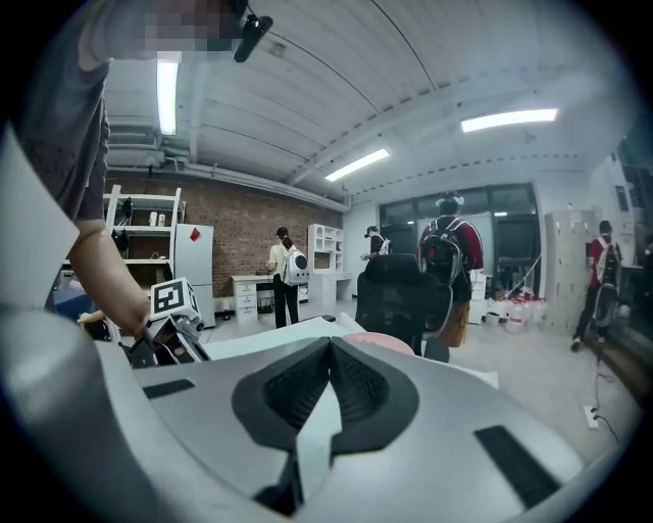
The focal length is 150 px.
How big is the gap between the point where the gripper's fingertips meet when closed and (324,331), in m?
0.542

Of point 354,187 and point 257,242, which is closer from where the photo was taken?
point 257,242

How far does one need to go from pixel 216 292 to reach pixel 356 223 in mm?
3685

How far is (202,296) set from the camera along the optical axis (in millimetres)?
1791

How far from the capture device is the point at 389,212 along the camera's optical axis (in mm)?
3809

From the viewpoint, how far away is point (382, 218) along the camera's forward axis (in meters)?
3.950

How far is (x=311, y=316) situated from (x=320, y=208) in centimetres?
273.8

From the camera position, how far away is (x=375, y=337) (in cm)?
48.4

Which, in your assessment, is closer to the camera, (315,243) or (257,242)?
(257,242)

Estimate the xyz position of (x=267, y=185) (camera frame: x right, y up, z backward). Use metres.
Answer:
(-1.212, 1.495, -2.670)

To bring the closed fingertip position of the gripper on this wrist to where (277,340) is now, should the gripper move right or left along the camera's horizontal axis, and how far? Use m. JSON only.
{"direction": "left", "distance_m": 0.187}

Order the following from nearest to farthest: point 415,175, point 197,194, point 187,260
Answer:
point 187,260 < point 197,194 < point 415,175

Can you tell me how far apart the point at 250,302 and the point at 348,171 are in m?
2.696

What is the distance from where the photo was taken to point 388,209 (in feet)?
12.543

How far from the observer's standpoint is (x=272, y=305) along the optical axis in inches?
118.55

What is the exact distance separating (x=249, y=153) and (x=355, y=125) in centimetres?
183.4

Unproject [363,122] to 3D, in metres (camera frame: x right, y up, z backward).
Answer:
(0.440, 1.881, -1.612)

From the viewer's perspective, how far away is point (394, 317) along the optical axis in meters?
0.857

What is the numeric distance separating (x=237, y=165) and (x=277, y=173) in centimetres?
83.0

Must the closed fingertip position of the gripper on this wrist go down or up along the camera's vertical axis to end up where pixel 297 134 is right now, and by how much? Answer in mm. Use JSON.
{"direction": "up", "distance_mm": 1954}

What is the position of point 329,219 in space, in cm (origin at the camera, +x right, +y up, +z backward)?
(-4.6, 122.5, -421.2)

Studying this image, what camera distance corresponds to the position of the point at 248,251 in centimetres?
280.4

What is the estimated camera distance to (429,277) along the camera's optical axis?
79.4 cm

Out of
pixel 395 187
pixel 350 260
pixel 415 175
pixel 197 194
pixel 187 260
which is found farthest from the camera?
pixel 350 260

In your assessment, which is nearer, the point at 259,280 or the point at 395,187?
the point at 259,280

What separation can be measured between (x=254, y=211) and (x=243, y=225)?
364 mm

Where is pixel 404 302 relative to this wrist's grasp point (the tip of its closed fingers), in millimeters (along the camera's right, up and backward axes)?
(441, -182, -736)
